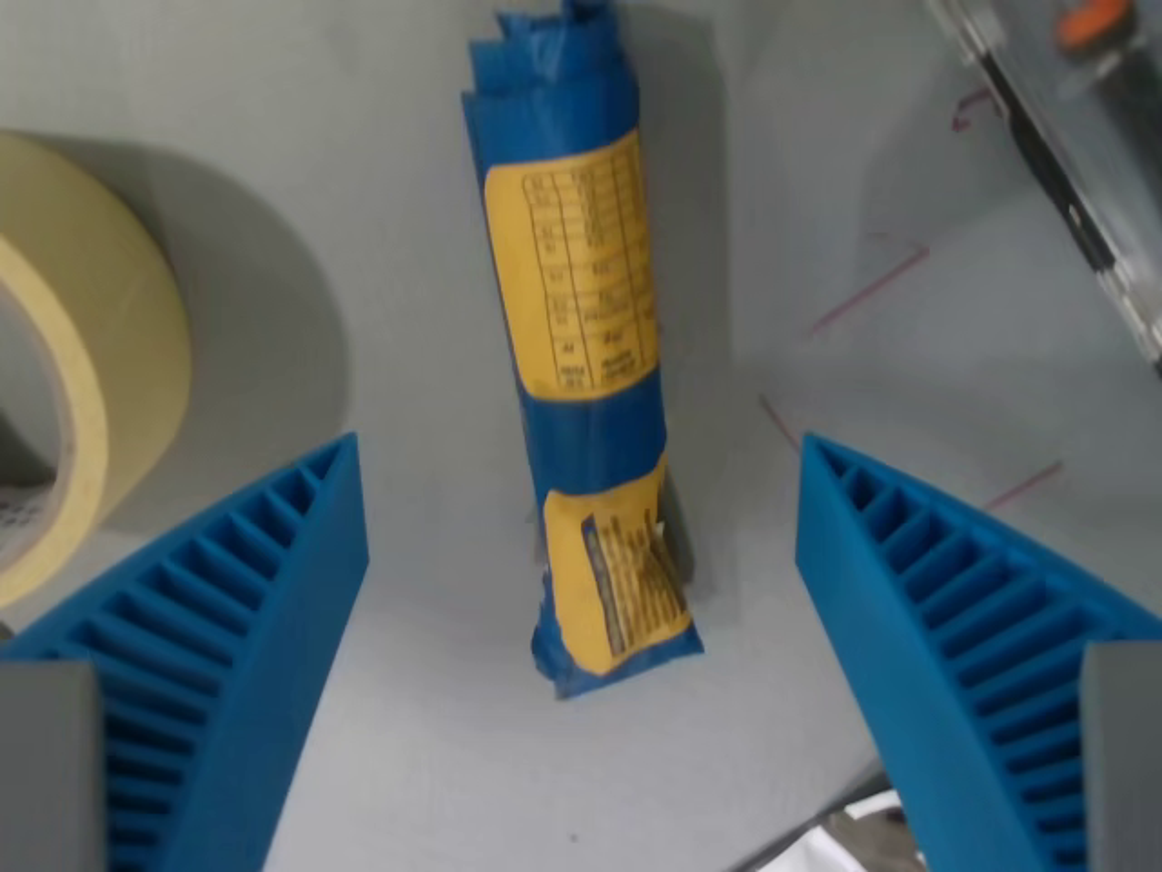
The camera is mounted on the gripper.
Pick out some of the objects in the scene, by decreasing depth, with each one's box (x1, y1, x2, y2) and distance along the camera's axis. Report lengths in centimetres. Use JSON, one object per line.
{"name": "clear plastic case", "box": [930, 0, 1162, 367], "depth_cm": 22.2}
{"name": "masking tape roll", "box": [0, 134, 191, 607], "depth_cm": 21.7}
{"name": "blue wrapped packet", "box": [463, 0, 703, 698], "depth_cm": 20.3}

